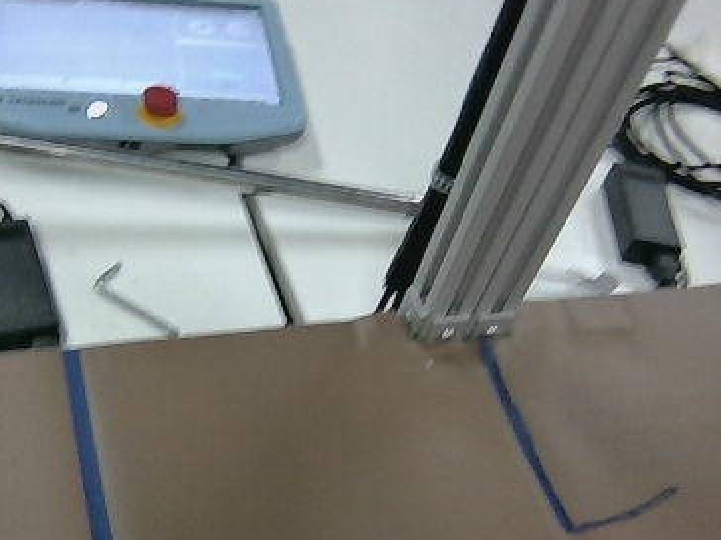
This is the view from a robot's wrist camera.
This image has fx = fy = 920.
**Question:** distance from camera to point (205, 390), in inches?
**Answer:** 18.1in.

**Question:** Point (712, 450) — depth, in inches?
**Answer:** 19.9in.

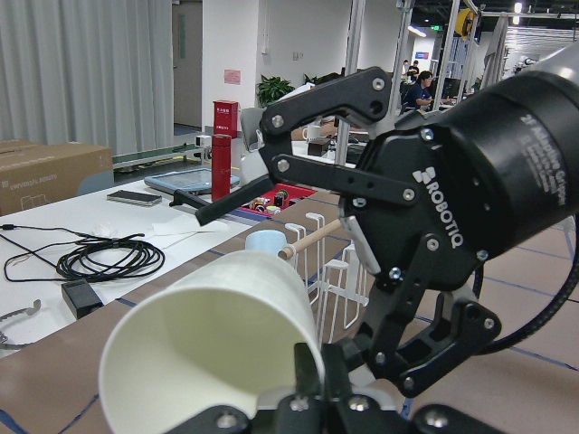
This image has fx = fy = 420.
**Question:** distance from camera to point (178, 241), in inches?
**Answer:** 43.4in.

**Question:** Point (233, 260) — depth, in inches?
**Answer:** 7.5in.

